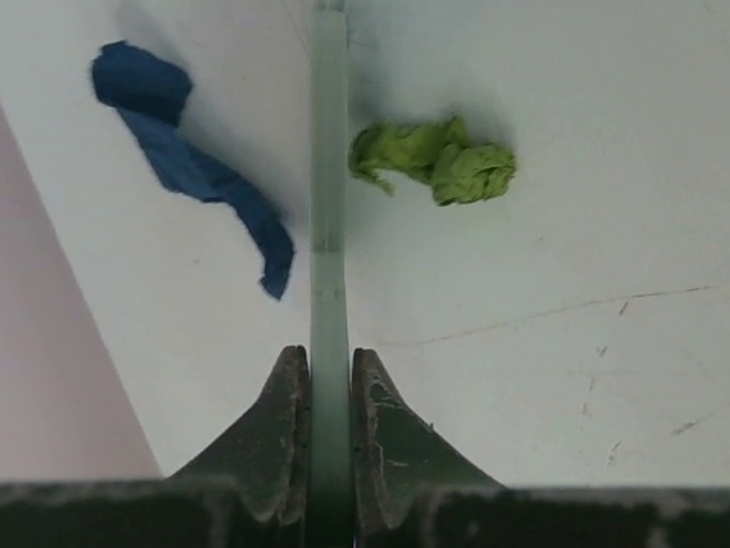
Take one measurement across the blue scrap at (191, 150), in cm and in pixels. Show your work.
Real size ≈ 14.4 cm
Edges: (110, 42), (288, 280)
Size in the image = √((288 − 110)² + (280 − 42)²) = 297 px
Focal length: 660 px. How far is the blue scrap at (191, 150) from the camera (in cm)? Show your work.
Distance from the camera = focal length × real size ÷ size in the image = 660 × 14.4 ÷ 297 = 32.0 cm
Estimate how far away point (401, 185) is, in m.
0.27
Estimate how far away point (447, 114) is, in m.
0.24
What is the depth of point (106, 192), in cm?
40.3
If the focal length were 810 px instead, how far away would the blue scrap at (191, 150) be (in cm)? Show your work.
Distance from the camera = focal length × real size ÷ size in the image = 810 × 14.4 ÷ 297 = 39.3 cm
